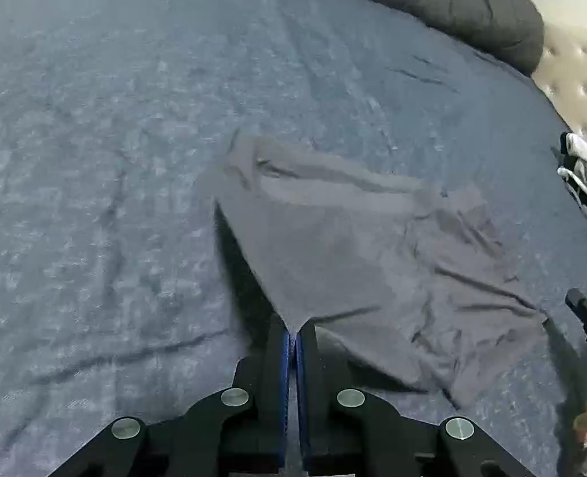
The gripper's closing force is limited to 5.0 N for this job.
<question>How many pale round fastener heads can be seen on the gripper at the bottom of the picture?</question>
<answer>There are four.</answer>
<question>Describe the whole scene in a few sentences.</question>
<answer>A crumpled grey piece of fabric lies on a wrinkled blue surface that looks like bedding. A dark gripper reaches in from the bottom edge, with its two narrow fingers close together at the near edge of the fabric. Other items are partly visible along the right edge, including something with black and white parts.</answer>
<question>Find the distance between the spot at column 410, row 16 and the shirt at pixel column 369, row 254.</question>
<answer>The direct distance between the spot at column 410, row 16 and the shirt at pixel column 369, row 254 works out to 80.6 cm.</answer>
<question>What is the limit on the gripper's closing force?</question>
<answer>5.0 N</answer>
<question>The spot at column 410, row 16 — depth?</question>
<answer>From the lens, the spot at column 410, row 16 is about 77.5 cm away.</answer>
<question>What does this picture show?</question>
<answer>It shows a dark two-fingered gripper at the edge of a crumpled grey cloth lying on a blue, bed-like surface.</answer>
